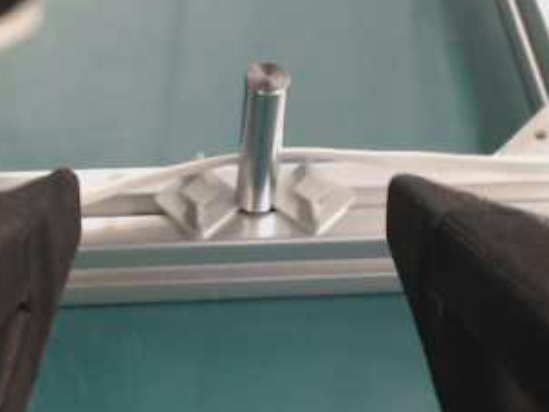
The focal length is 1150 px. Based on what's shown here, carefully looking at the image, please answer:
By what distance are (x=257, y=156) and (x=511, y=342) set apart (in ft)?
0.686

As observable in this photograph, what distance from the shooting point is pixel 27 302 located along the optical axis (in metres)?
0.142

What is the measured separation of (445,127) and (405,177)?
255 mm

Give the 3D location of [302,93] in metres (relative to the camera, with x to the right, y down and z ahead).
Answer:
(0.010, -0.041, 0.415)

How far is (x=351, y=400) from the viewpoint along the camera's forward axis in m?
0.338

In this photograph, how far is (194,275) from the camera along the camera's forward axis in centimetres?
34.5

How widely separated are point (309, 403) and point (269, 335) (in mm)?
25

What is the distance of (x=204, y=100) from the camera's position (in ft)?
1.346

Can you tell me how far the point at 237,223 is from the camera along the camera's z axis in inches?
13.33

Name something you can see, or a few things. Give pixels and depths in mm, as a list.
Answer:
- pins (264, 132): 312 mm

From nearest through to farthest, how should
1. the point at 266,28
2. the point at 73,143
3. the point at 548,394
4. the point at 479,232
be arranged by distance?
the point at 548,394 < the point at 479,232 < the point at 73,143 < the point at 266,28

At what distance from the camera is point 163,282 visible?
344 mm

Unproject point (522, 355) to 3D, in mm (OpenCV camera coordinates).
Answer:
(24, 14, 112)

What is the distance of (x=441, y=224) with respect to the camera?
0.139m

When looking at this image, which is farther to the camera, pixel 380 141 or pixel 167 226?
pixel 380 141

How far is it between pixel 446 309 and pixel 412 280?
13 mm

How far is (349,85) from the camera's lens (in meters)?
0.420

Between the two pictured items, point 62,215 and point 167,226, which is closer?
point 62,215
